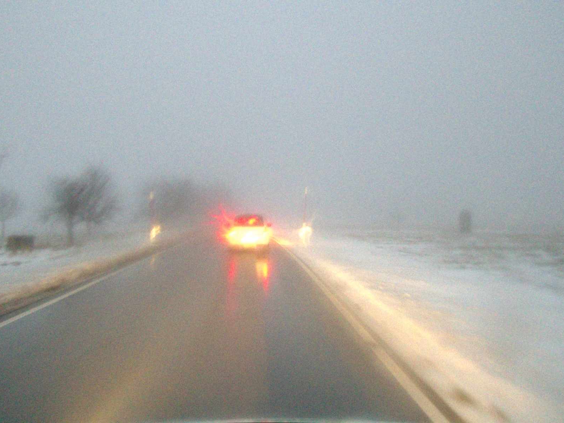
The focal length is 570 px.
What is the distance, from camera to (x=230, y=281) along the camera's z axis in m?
12.3

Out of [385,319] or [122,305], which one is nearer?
[385,319]

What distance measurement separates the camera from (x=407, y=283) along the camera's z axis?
12.5m

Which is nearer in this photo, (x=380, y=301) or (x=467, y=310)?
(x=467, y=310)

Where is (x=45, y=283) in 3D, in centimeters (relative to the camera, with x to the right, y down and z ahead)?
(-455, 131, 1085)

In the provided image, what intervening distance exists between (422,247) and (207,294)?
62.1ft

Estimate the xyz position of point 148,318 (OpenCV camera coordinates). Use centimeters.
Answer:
(-187, 142, 790)

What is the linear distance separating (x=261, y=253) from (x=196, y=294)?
451 inches

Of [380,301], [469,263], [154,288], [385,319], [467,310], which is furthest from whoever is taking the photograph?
[469,263]

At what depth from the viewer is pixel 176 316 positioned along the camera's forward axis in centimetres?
814

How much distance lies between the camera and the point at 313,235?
2562 cm

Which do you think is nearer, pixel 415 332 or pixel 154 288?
pixel 415 332

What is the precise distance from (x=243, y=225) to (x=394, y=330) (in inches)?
569

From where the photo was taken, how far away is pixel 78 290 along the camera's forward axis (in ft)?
34.9

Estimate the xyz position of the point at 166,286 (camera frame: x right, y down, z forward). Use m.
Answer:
(-2.24, 1.38, 11.01)

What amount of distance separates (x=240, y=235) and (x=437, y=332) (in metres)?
14.8

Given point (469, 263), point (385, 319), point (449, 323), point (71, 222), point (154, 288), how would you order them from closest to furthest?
point (449, 323)
point (385, 319)
point (154, 288)
point (469, 263)
point (71, 222)

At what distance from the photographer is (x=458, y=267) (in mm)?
16899

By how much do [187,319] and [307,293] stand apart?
10.2ft

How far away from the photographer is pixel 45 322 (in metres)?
7.49

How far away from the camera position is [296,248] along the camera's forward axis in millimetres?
23339

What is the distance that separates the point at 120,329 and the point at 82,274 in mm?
6268

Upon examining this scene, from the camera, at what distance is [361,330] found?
7365 mm
